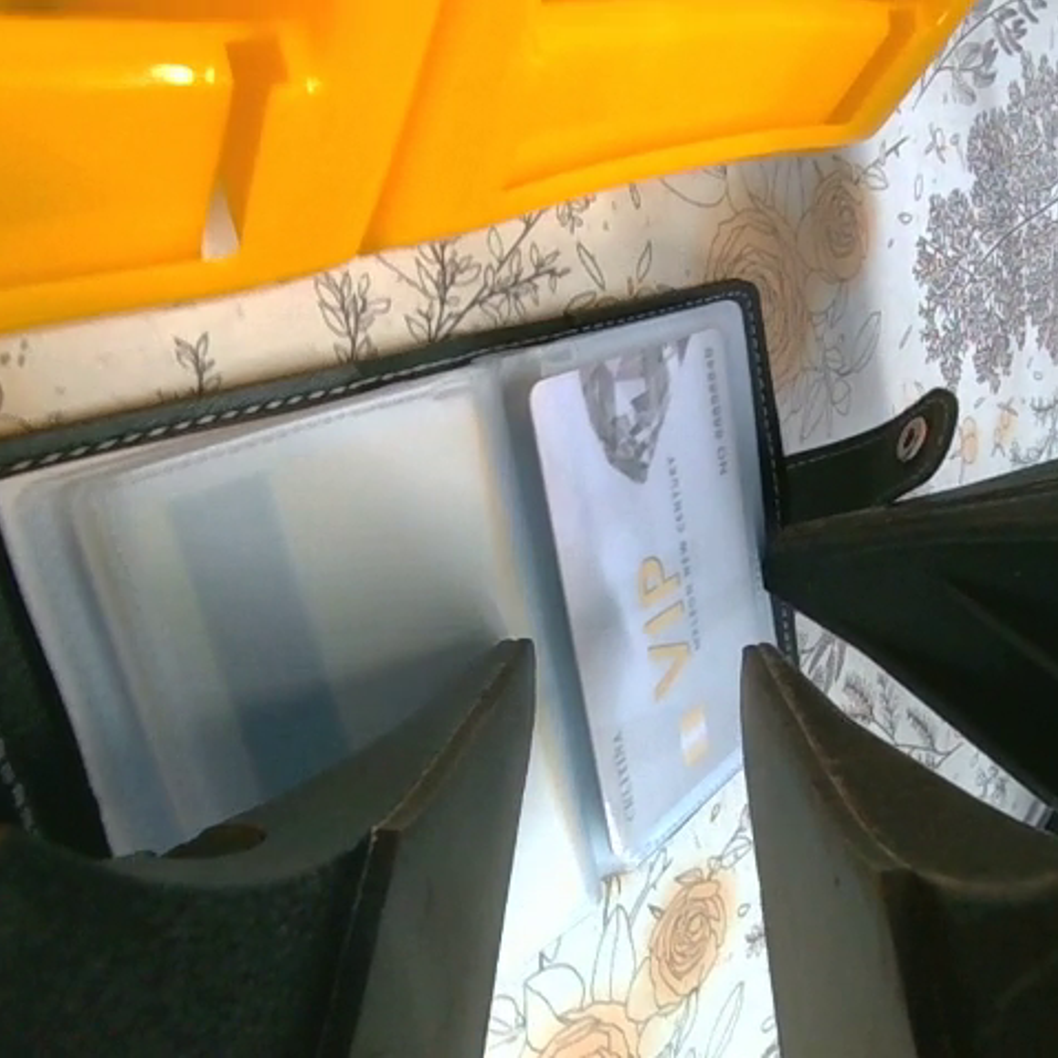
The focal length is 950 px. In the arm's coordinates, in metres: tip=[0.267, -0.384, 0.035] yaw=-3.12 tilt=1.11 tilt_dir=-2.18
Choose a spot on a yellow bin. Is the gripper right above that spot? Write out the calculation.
Yellow bin: pixel (5, 164)
Spot straight below the gripper: (566, 645)
Gap right in the image ≈ -0.088 m
Gap up in the image ≈ 0.052 m
Image right, in the arm's axes = (cos(yaw), sin(yaw)) = (cos(-3.12), sin(-3.12)) = (-1.000, -0.022)
Image up, in the arm's axes = (-sin(yaw), cos(yaw)) = (0.022, -1.000)
Move = gap right × image right + gap up × image up = -0.088 × (-1.000, -0.022) + 0.052 × (0.022, -1.000) = (0.089, -0.050) m
Goal = tip + move = (0.267, -0.384) + (0.089, -0.050) = (0.356, -0.434) m
Length of the move = √(0.089² + (-0.050)²) = 0.102 m
Lined up (within 0.02 m)? 0.102 ≥ 0.02, so no
